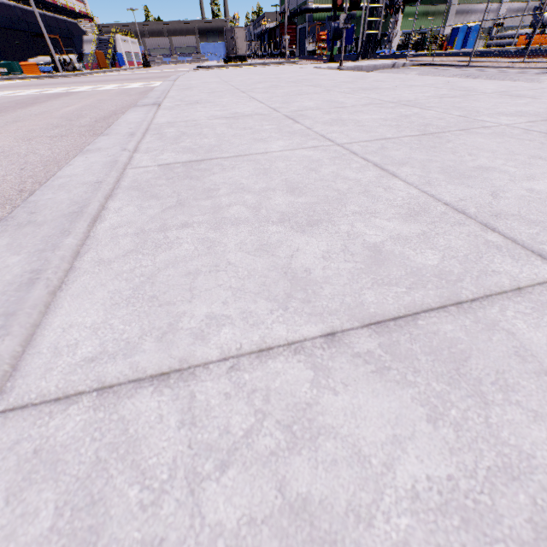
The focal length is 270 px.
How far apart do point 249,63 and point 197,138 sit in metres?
32.2

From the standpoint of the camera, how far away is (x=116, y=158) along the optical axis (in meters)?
1.59

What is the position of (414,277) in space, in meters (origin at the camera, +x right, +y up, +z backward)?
(0.36, -0.01, -0.69)

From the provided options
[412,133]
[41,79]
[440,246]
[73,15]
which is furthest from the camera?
[73,15]

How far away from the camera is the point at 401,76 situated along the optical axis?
565 cm

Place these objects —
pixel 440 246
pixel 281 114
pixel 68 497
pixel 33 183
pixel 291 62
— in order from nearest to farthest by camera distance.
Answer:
pixel 68 497 < pixel 440 246 < pixel 33 183 < pixel 281 114 < pixel 291 62

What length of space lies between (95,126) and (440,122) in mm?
4559

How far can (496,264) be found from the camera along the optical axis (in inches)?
28.0

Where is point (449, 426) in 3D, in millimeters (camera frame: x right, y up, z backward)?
(267, -231, -414)

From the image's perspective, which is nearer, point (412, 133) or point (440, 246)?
point (440, 246)

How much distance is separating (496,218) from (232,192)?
0.96 metres

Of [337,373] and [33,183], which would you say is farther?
[33,183]

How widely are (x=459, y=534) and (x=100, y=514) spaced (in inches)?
17.4

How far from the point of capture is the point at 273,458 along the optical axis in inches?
15.4

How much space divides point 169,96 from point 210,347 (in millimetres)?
5340

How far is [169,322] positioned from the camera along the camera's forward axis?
1.98ft

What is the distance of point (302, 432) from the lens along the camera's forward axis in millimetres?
416

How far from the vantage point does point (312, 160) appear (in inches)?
58.2

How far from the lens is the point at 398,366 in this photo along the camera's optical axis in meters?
0.50

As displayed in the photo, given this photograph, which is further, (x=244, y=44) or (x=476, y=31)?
(x=476, y=31)

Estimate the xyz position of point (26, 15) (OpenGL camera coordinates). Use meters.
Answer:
(-34.32, 35.74, -37.94)

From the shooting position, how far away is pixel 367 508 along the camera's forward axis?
1.13 feet

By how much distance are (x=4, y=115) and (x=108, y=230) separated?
744 cm
